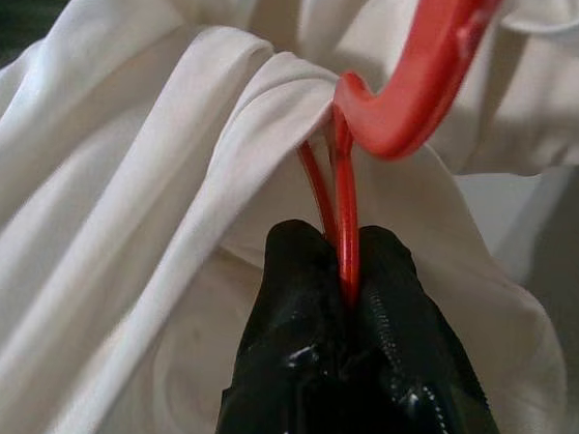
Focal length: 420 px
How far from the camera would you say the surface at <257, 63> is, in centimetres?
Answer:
11.9 cm
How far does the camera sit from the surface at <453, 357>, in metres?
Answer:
0.063 m
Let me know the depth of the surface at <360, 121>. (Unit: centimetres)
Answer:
6.5 cm
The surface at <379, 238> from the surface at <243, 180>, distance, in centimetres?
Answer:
2.9 cm
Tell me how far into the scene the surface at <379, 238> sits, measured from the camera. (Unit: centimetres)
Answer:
8.0 cm
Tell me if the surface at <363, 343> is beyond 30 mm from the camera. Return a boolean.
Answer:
True
